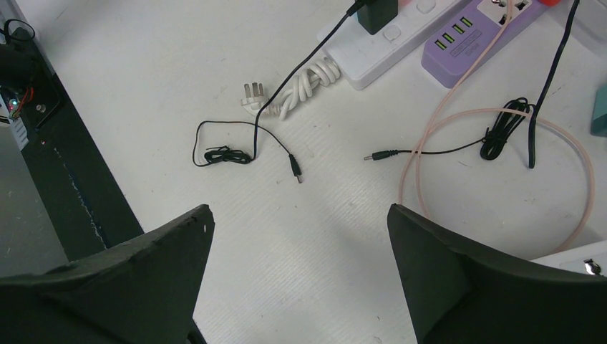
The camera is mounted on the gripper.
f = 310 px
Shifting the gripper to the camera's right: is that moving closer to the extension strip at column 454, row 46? yes
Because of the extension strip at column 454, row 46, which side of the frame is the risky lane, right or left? right
